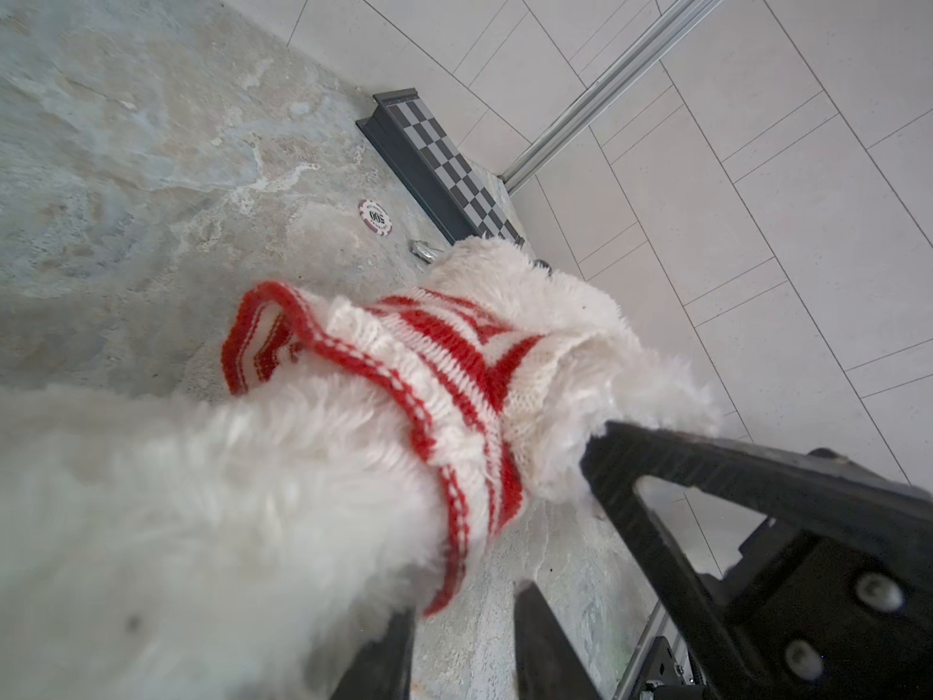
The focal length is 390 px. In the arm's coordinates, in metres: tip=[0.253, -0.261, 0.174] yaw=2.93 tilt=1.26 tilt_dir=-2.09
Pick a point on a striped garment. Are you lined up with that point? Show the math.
Striped garment: pixel (450, 349)
Going straight down, the gripper lands at: (215, 664)
Error right in the picture ≈ -0.022 m, after correcting for the viewing angle (in raw pixels, the point is right of the landing spot)
Error up in the picture ≈ 0.050 m
Picture right, in the arm's axes = (cos(yaw), sin(yaw)) = (cos(2.93), sin(2.93)) = (-0.978, 0.210)
Picture up, in the arm's axes = (-sin(yaw), cos(yaw)) = (-0.210, -0.978)
Move = error right × picture right + error up × picture up = -0.022 × (-0.978, 0.210) + 0.050 × (-0.210, -0.978) = (0.011, -0.054) m
Goal = tip + move = (0.253, -0.261) + (0.011, -0.054) = (0.264, -0.315) m
Length of the move = √(0.011² + (-0.054)²) = 0.055 m
Lined up (within 0.02 m)? 0.055 ≥ 0.02, so no
